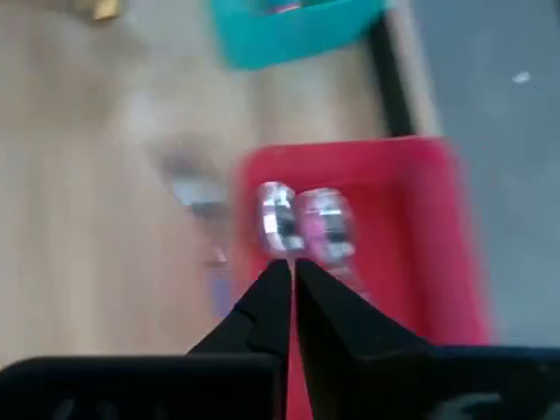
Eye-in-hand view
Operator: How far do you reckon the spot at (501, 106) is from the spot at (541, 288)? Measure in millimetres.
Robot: 400 mm
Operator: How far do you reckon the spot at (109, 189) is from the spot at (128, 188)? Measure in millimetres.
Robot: 13 mm
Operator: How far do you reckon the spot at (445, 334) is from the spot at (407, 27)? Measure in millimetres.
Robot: 231 mm
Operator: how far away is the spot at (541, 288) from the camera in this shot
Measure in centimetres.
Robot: 80.4 cm
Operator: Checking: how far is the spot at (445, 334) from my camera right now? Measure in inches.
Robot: 9.9 in
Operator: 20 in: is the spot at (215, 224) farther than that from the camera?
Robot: No
